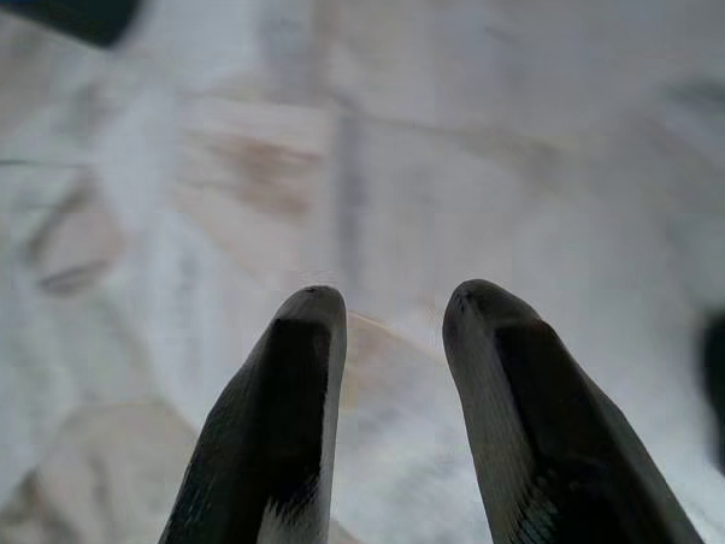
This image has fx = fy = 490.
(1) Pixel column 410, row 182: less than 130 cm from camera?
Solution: yes
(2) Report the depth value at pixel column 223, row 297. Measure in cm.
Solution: about 92.6 cm
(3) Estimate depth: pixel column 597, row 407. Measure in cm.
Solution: about 6.3 cm
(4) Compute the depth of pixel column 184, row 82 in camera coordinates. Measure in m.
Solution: about 0.998 m
